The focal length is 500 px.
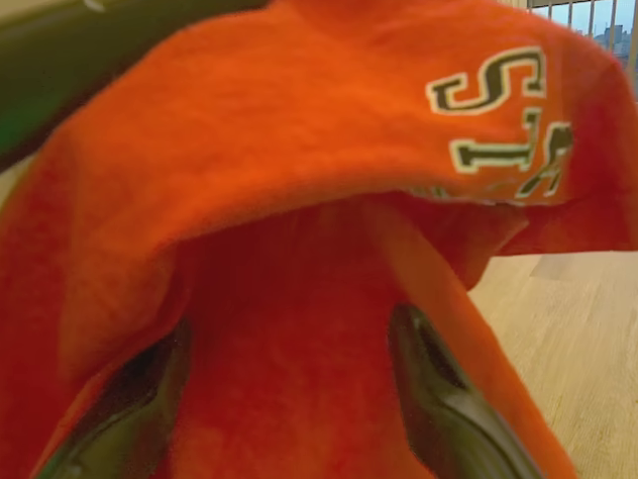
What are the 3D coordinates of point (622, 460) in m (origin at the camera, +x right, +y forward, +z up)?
(0.498, 0.853, -0.364)

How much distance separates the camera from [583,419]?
94.9cm

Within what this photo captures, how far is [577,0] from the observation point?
3482 millimetres

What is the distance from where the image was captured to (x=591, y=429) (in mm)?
922

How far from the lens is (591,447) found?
883 millimetres

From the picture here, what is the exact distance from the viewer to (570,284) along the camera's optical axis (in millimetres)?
1473

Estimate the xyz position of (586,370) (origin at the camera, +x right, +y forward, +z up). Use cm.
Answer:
(55.8, 109.0, -27.6)

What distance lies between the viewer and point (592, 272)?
1.541m

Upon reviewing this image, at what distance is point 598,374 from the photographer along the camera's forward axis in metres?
1.073

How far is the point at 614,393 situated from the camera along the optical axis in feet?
3.323

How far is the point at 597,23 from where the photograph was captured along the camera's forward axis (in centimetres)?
342.9
